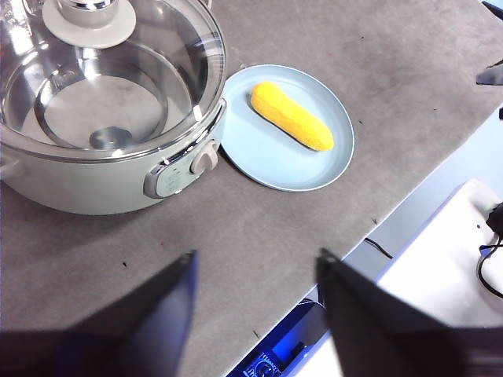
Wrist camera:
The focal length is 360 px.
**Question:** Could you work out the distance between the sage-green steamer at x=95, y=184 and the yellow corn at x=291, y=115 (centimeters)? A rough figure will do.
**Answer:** 27 centimeters

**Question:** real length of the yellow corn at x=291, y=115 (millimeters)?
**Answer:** 135 millimeters

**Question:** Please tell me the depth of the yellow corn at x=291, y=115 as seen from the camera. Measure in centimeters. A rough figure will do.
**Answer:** 48 centimeters

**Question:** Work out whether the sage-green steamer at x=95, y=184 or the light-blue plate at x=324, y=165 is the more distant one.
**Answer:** the light-blue plate

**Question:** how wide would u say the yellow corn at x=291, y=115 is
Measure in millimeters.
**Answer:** 40 millimeters

